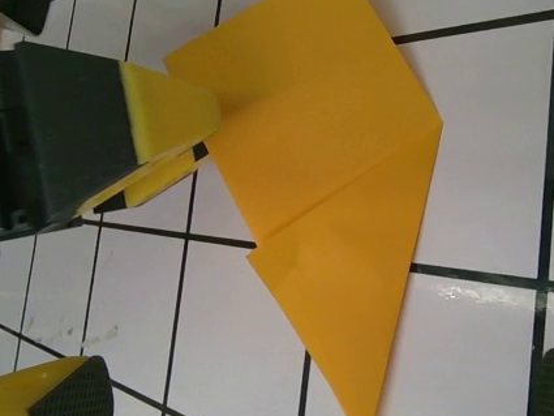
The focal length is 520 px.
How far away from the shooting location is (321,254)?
0.716 feet

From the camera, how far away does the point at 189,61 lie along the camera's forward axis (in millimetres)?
237

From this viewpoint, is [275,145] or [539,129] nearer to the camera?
[539,129]

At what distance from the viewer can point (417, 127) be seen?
20.9 cm

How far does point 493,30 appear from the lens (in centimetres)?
19.7

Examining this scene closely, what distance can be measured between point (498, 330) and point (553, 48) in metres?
0.106

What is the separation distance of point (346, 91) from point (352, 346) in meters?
0.108

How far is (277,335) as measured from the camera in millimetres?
255

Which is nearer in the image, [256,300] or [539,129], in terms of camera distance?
[539,129]

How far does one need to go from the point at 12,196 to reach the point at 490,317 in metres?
0.176

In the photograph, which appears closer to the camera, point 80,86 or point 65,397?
point 65,397

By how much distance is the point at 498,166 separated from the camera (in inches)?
7.50

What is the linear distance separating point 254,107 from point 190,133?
0.048 meters

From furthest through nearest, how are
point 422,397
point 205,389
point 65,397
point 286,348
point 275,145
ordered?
point 205,389 → point 286,348 → point 275,145 → point 422,397 → point 65,397

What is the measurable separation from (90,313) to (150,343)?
0.075m

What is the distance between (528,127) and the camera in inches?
7.25

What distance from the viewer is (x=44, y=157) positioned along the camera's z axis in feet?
0.564

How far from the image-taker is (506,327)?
182mm

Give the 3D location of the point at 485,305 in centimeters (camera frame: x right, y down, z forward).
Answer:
(7.8, 3.7, 18.8)

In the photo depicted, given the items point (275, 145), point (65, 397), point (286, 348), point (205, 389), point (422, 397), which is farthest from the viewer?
point (205, 389)

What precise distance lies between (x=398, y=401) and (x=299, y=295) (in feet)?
0.192

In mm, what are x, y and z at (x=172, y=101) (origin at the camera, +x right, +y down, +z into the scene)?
(-37, -38, 186)

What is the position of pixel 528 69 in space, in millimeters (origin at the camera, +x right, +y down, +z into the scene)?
(95, -52, 186)
